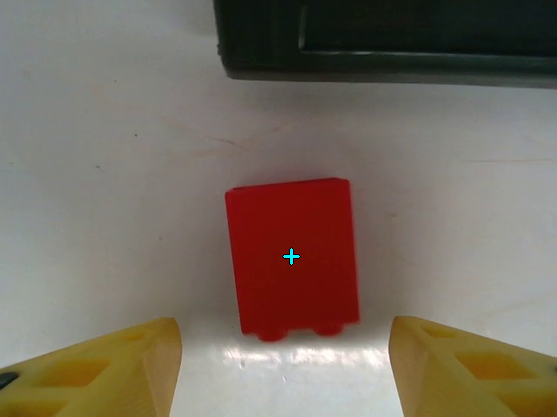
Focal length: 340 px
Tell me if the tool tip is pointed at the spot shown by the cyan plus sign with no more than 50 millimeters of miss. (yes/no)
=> Yes
